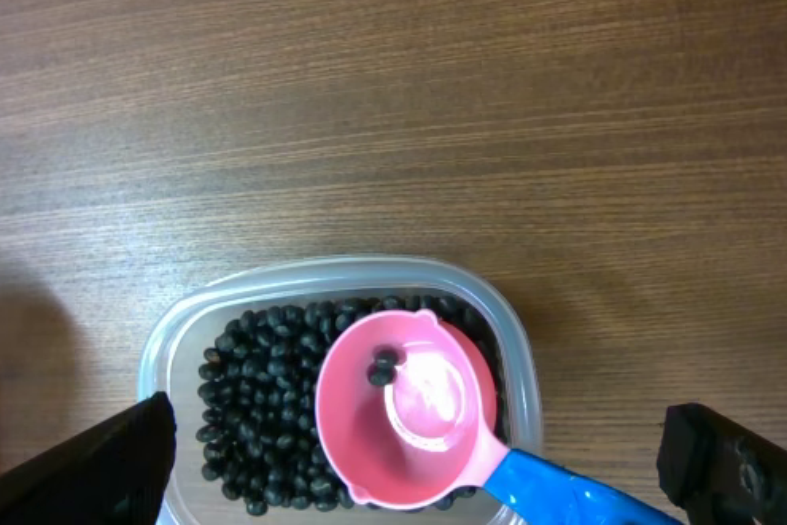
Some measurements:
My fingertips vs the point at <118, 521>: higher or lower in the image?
higher
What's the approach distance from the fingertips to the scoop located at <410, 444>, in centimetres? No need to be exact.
9
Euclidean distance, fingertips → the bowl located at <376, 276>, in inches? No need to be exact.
4
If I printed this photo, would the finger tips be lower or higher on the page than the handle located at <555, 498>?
higher
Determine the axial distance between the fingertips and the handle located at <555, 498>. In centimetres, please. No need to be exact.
5
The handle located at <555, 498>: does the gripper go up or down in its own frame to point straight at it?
down
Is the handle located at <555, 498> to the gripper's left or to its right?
right
